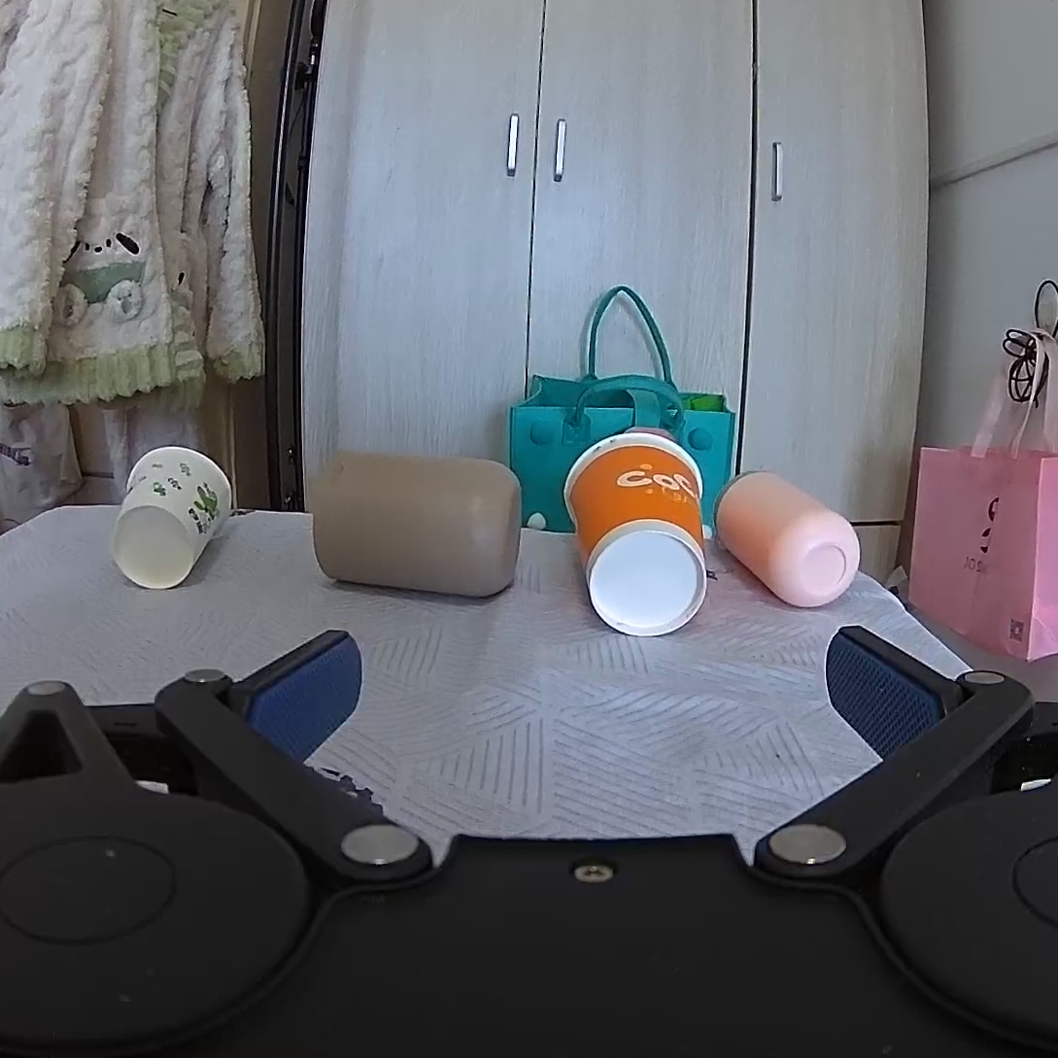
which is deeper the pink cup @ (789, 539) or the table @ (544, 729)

The pink cup

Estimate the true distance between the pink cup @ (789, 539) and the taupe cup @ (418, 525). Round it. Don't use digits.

Twenty centimetres

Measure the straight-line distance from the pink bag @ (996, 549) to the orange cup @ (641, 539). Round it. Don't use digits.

Seventy-three centimetres

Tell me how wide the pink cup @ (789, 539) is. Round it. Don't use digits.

Six centimetres

